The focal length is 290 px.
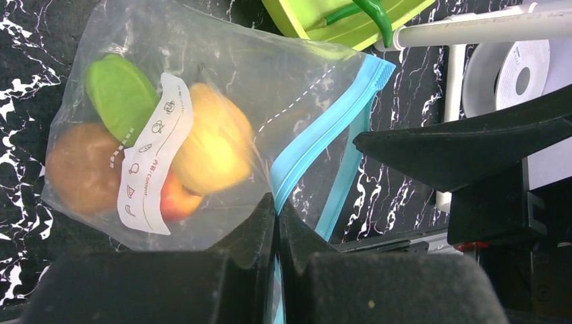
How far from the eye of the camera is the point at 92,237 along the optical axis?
322 mm

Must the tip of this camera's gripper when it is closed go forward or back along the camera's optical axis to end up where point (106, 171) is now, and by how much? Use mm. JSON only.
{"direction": "forward", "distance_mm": 119}

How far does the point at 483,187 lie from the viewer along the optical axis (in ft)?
0.568

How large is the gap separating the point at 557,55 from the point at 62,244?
0.941 meters

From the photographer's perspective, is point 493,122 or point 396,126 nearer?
point 493,122

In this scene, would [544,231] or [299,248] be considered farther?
[544,231]

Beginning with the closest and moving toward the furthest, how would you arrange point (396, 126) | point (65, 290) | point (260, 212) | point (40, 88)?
point (65, 290)
point (260, 212)
point (40, 88)
point (396, 126)

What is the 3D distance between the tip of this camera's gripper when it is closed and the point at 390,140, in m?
0.081

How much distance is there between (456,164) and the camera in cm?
17.2

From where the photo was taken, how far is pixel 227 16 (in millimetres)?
332

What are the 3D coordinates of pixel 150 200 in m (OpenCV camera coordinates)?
(-0.110, 0.030, 0.245)

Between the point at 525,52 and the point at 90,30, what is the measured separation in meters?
0.719

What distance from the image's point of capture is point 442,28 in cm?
35.3

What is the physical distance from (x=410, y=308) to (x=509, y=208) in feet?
0.532

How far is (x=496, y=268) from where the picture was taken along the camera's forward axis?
158 mm

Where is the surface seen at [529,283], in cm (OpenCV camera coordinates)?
(11.9, 5.7, 13.8)

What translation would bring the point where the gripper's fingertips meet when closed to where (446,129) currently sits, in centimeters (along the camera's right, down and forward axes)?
(9.5, -3.8, 1.2)

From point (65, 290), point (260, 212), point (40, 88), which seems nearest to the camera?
point (65, 290)

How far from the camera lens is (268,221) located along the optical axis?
4.15 inches

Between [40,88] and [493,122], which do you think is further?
[40,88]

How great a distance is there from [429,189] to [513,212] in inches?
20.89

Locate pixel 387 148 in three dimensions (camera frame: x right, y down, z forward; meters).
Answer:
(0.067, -0.010, 0.183)

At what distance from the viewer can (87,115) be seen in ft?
0.896

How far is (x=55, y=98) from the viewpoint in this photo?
27.4 centimetres

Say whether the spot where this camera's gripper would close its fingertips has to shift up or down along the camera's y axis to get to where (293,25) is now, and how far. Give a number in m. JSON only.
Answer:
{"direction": "up", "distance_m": 0.158}

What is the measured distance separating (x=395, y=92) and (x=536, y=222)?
40.0 centimetres

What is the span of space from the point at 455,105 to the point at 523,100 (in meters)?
0.187
